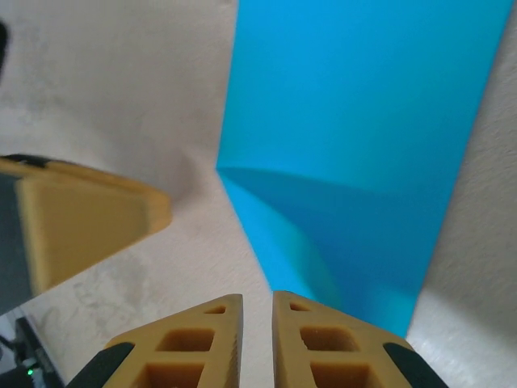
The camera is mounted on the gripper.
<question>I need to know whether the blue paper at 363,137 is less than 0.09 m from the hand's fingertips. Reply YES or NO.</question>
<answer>YES.</answer>
